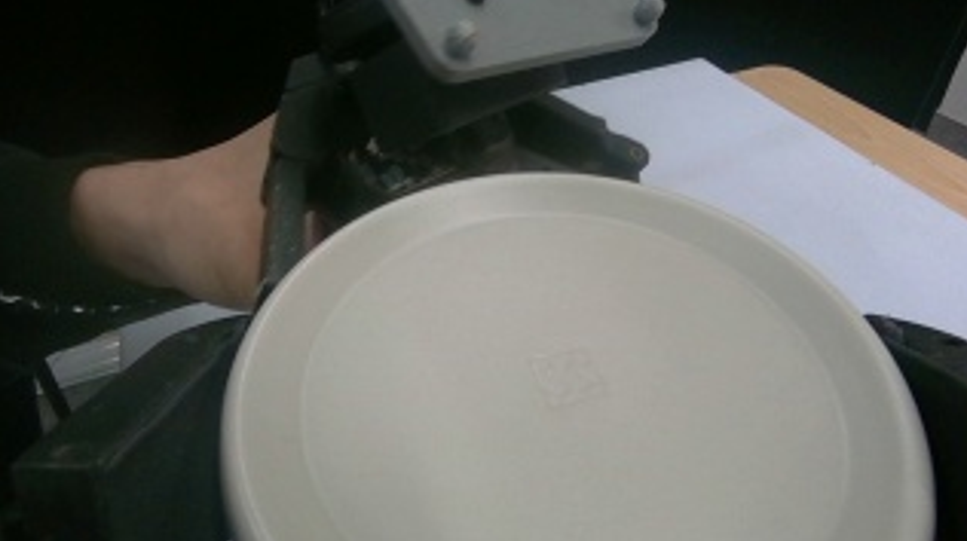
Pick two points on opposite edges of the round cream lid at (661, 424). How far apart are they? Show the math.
True size ~ 7.6 cm
Endpoints: (224, 424), (919, 424)
Size in the image = 919 - 224 = 695 px
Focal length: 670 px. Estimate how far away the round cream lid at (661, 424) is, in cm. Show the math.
Distance = focal length * true size / size in the image = 670 * 7.6 / 695 = 7.3 cm
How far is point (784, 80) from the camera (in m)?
0.605
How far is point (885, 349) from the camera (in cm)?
8.0
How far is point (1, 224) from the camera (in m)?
0.232
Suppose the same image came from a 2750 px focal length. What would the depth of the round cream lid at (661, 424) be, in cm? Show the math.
Distance = focal length * true size / size in the image = 2750 * 7.6 / 695 = 30.1 cm
